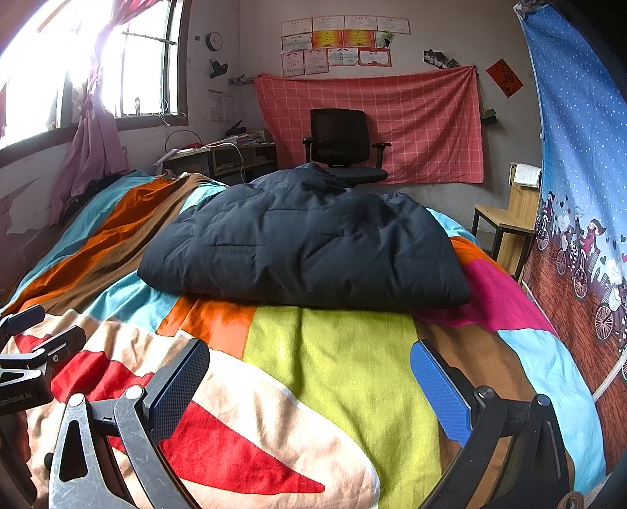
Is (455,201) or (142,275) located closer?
(142,275)

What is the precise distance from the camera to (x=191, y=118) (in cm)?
123.4

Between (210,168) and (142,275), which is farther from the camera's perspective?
(210,168)

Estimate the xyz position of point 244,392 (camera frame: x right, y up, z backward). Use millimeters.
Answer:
(-70, -126, -224)

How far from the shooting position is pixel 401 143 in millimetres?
1681

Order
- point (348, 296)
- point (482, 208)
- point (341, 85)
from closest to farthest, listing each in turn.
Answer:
point (348, 296) → point (482, 208) → point (341, 85)

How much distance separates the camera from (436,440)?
15.9cm

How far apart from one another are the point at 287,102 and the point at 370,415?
6.996 feet

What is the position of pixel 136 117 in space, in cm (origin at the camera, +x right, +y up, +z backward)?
(-92.0, 81.5, -81.8)

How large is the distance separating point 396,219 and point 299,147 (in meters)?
1.771

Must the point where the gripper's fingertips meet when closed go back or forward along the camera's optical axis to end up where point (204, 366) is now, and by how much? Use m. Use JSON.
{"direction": "back", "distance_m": 0.032}

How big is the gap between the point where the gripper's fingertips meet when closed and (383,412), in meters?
0.140

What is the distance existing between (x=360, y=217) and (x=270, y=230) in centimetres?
12.1

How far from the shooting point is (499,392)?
18.1 cm

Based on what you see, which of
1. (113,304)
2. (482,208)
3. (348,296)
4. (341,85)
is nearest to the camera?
(348,296)

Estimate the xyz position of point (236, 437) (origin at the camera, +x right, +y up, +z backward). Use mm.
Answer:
(-70, -156, -180)

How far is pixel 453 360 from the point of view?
0.242m

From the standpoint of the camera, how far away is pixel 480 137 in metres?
1.415

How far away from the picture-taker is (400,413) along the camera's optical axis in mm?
193

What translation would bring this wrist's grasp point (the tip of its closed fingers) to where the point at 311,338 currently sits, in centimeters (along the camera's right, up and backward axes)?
(-0.1, -4.4, -15.5)

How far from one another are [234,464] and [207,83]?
80.76 inches

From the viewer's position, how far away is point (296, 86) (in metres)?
1.565

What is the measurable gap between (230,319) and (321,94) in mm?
1978

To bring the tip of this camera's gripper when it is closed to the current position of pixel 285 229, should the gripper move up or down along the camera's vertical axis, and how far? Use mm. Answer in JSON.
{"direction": "up", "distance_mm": 90}

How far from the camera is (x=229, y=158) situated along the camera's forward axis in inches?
45.91

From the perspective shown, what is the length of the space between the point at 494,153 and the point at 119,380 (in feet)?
8.394
